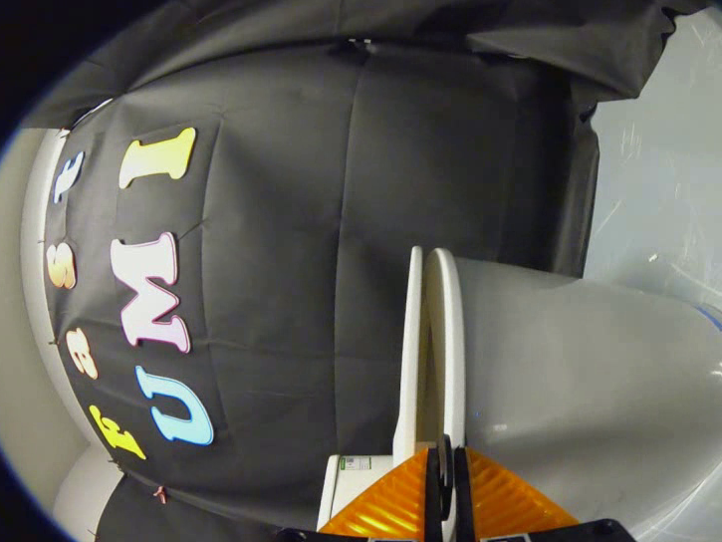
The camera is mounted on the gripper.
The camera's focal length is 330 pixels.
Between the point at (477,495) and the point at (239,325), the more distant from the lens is the point at (239,325).
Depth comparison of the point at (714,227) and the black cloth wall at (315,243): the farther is the black cloth wall at (315,243).
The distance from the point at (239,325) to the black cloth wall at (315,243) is 12 inches.
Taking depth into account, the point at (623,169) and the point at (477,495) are 28 inches apart.
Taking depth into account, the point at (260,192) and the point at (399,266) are 15 inches apart.
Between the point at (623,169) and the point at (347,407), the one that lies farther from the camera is the point at (347,407).
